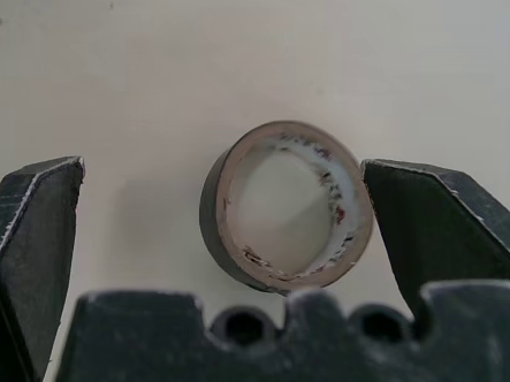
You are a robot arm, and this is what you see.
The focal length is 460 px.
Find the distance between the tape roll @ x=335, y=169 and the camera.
144mm, roughly.
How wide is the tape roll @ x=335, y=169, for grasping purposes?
53mm wide.
